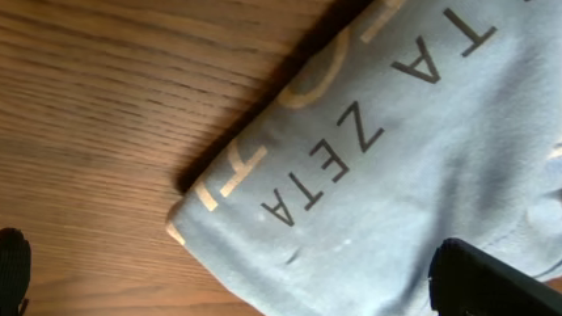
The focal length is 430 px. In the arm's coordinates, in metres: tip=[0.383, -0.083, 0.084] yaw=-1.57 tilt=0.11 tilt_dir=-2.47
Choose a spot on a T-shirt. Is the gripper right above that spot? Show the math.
T-shirt: pixel (463, 113)
Spot straight below the gripper: (215, 67)
Error right in the picture ≈ 0.078 m
Error up in the picture ≈ 0.006 m, after correcting for the viewing angle (in raw pixels, the point is below the landing spot)
Picture right, in the arm's axes = (cos(yaw), sin(yaw)) = (cos(-1.57), sin(-1.57)) = (0.001, -1.000)
Picture up, in the arm's axes = (-sin(yaw), cos(yaw)) = (1.000, 0.001)
Move = error right · picture right + error up · picture up = 0.078 · (0.001, -1.000) + 0.006 · (1.000, 0.001) = (0.006, -0.078) m
New position = tip + move = (0.383, -0.083) + (0.006, -0.078) = (0.389, -0.161) m
Length of the move = √(0.006² + (-0.078)²) = 0.078 m
Lined up (within 0.02 m)? 0.078 ≥ 0.02, so no
